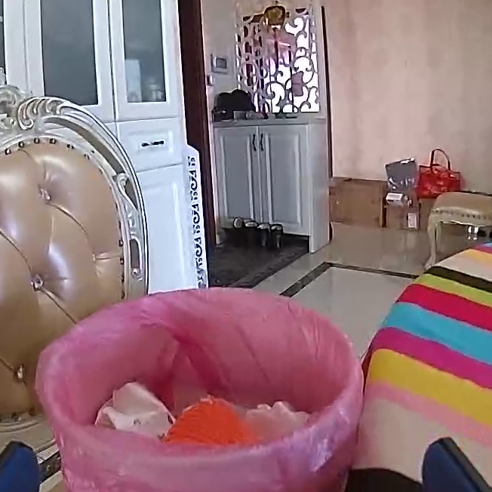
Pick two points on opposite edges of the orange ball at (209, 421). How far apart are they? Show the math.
Actual span ≈ 6.0 cm
Opposite edges: (175, 419), (248, 424)
Span in the image = √((248 - 175)² + (424 - 419)²) = 73 px
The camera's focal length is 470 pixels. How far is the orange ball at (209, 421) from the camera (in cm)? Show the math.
Distance = focal length · actual span / span in the image = 470 · 6.0 / 73 = 38.6 cm
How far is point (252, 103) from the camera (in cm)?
342.9
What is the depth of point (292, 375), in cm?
41.9
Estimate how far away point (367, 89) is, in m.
3.869
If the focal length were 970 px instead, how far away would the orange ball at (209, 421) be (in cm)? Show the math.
Distance = focal length · actual span / span in the image = 970 · 6.0 / 73 = 79.7 cm
